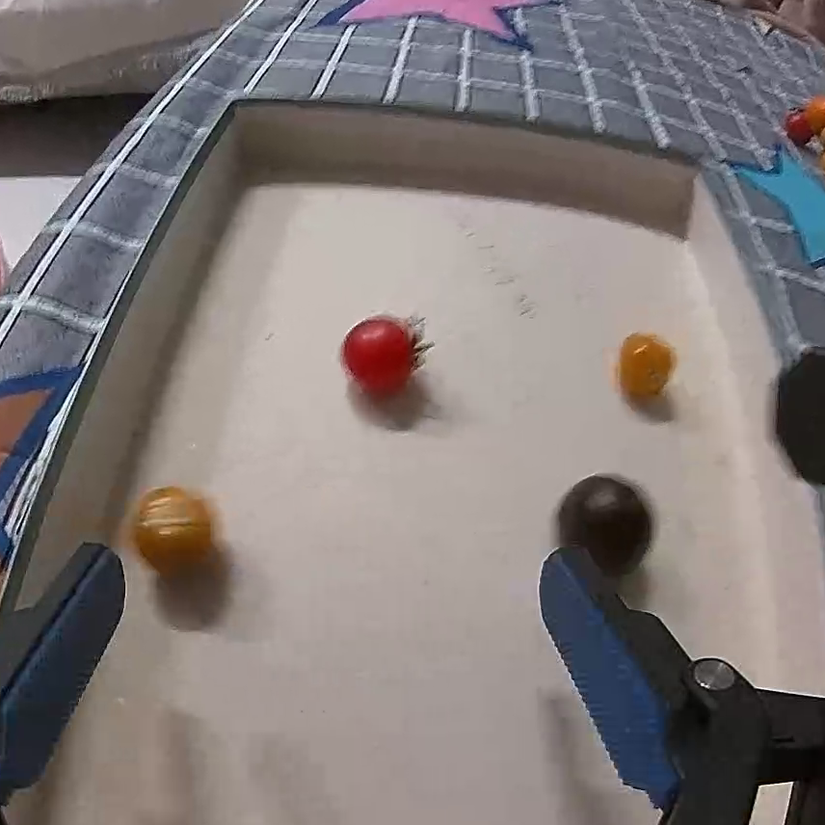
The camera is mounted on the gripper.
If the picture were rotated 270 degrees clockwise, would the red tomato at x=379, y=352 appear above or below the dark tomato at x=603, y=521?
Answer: Below.
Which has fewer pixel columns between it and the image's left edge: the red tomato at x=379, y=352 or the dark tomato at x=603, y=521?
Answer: The red tomato.
